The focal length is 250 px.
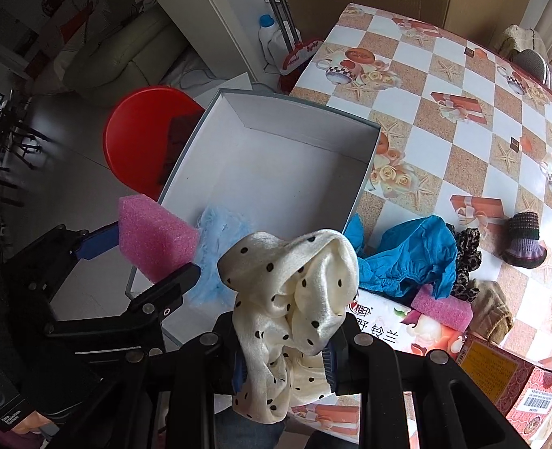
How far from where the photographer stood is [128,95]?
1.738 ft

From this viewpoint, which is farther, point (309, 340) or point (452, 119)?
point (452, 119)

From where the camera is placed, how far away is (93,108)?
150.1 cm

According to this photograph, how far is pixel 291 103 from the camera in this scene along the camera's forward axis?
257 mm

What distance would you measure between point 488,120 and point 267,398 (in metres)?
0.458

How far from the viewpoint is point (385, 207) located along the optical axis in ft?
0.978

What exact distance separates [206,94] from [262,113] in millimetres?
745

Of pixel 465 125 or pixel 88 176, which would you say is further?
pixel 88 176

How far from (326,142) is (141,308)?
0.283 metres

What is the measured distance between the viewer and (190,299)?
0.970ft

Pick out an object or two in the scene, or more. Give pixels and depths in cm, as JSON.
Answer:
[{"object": "polka-dot cloth", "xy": [298, 287], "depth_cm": 9.0}]

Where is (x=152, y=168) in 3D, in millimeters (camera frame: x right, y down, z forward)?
(-373, -170, 676)

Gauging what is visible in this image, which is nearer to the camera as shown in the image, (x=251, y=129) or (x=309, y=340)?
(x=309, y=340)

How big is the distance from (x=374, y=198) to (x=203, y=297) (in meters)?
0.254

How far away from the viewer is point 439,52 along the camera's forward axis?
302mm

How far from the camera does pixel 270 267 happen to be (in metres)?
0.090

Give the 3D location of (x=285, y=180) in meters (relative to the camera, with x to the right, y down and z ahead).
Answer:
(0.013, -0.060, 0.337)

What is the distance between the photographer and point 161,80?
1.244m
